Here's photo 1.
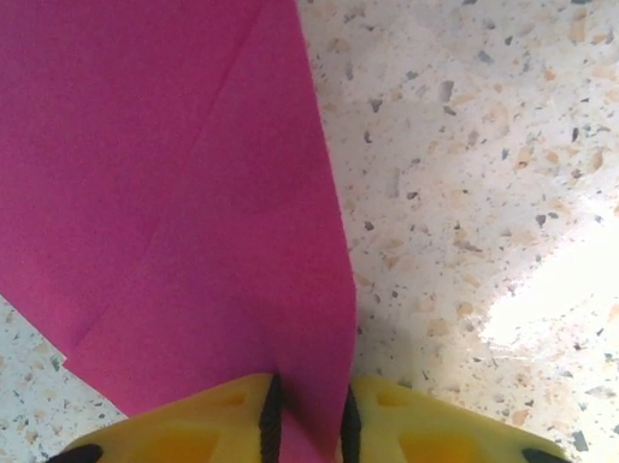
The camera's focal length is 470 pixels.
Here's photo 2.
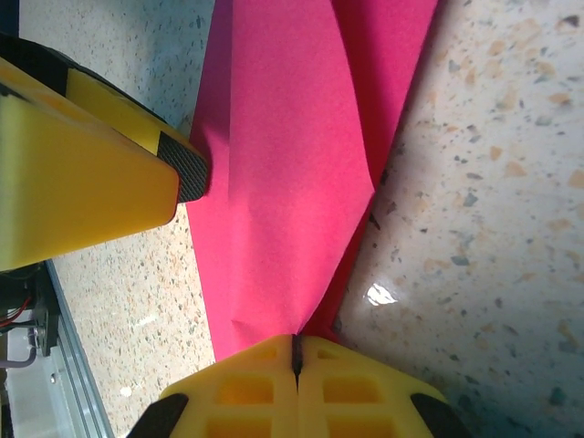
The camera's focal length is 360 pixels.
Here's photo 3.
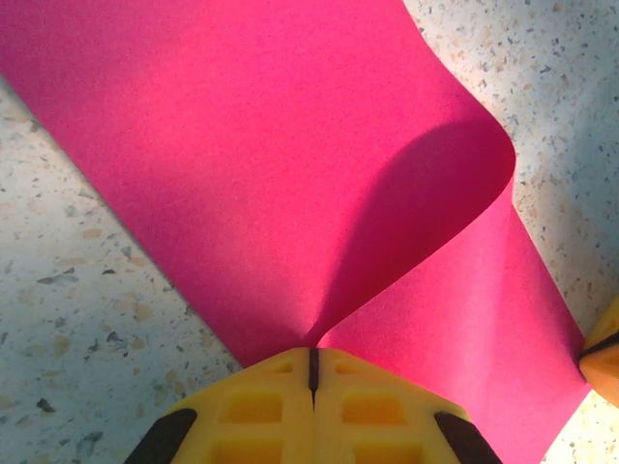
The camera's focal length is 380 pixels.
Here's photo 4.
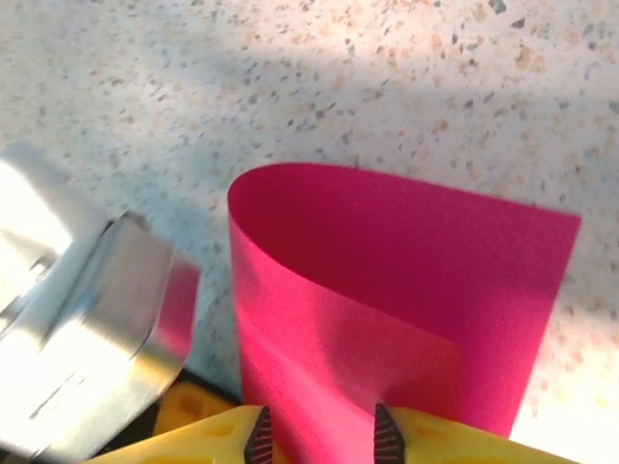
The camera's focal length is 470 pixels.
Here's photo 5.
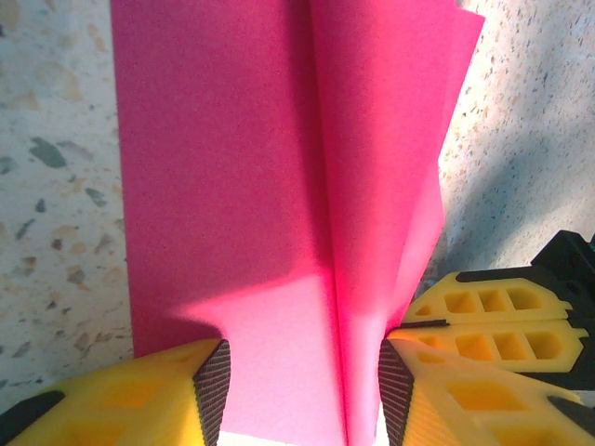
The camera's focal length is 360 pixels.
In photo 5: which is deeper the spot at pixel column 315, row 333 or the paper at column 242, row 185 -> The spot at pixel column 315, row 333 is further away.
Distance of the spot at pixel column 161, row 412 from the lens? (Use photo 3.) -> Depth: 8.4cm.
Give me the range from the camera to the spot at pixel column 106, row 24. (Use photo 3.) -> Its depth is about 7.8cm.
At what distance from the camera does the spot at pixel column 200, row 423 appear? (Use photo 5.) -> About 7.2cm from the camera.
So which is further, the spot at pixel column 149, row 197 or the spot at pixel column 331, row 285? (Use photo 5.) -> The farther one is the spot at pixel column 331, row 285.
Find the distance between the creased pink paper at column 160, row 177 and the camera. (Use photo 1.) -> Roughly 8.8cm.
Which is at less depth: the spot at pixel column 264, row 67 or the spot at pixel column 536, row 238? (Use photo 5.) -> Pretty sure it's the spot at pixel column 264, row 67.
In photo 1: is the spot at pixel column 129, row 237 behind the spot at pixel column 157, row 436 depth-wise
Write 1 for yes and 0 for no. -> 1
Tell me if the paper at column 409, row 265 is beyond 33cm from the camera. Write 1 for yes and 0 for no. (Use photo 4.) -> 0
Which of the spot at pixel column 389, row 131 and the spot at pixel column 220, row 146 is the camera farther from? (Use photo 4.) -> Farther: the spot at pixel column 220, row 146
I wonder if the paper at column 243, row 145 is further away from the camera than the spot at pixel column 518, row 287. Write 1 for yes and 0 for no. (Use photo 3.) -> 0
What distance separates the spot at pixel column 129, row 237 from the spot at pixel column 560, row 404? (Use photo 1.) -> Roughly 8.9cm in a straight line.
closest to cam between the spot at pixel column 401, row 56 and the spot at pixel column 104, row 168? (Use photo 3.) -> That's the spot at pixel column 104, row 168.
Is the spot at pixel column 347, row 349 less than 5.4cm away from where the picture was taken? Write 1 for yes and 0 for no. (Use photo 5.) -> 0
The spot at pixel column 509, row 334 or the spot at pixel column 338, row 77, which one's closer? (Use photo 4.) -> Closer: the spot at pixel column 509, row 334
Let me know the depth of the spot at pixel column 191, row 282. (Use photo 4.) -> Around 11.2cm.
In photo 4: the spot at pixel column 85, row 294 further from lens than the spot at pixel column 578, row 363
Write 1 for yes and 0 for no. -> 0
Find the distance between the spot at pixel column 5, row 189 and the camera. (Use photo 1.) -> Maybe 9.5cm.
